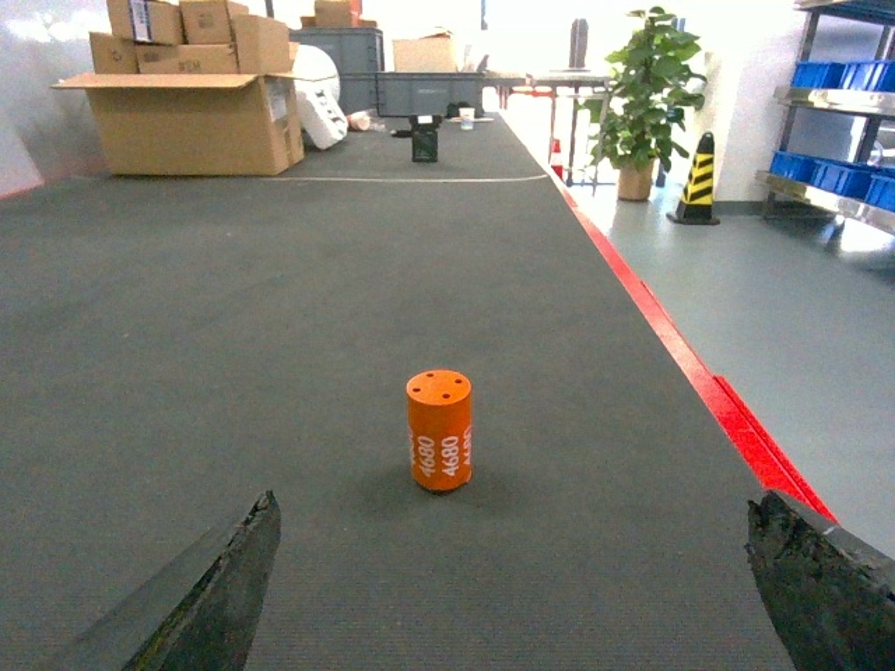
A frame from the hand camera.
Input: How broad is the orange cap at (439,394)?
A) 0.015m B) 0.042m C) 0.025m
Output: B) 0.042m
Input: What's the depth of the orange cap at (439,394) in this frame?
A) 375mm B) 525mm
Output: A) 375mm
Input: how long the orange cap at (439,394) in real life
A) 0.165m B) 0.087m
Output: B) 0.087m
